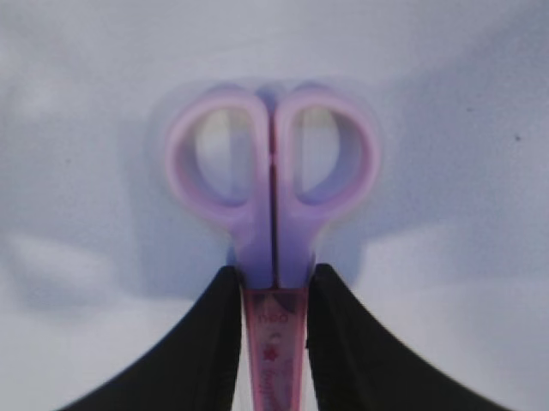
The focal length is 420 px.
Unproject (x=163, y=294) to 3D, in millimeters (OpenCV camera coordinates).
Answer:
(-34, 31, 127)

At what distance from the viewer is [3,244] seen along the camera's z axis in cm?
12.0

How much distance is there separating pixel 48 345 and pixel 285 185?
0.310ft

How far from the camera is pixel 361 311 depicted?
0.091m

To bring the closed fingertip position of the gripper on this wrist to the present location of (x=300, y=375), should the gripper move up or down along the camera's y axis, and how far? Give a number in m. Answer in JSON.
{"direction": "down", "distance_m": 0.030}

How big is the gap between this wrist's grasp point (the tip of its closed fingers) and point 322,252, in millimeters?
16

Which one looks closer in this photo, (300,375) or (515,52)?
(515,52)

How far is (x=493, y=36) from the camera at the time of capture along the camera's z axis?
10.0 centimetres

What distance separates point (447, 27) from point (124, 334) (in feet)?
0.411

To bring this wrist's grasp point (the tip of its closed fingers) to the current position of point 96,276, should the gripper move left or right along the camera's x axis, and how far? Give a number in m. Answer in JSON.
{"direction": "left", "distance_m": 0.052}

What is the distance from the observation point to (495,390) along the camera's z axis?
0.145 metres

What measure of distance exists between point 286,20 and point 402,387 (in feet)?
0.259

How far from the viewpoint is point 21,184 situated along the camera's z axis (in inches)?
4.44

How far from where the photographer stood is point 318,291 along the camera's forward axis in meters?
0.101

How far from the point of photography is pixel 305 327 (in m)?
0.120

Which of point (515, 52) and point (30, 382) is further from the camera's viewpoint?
point (30, 382)

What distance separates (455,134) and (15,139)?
0.369 feet

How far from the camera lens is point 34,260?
0.400ft

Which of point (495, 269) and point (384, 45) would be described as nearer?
point (384, 45)

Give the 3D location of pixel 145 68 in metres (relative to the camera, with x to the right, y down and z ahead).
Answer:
(-0.032, -0.029, 0.102)

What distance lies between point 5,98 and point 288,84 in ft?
0.228

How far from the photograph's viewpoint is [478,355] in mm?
139

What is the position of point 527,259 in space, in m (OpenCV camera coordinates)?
(0.074, 0.020, 0.125)

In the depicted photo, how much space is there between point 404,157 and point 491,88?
1.04 inches

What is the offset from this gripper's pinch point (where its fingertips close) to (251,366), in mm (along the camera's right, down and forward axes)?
(-6, 26, 3)
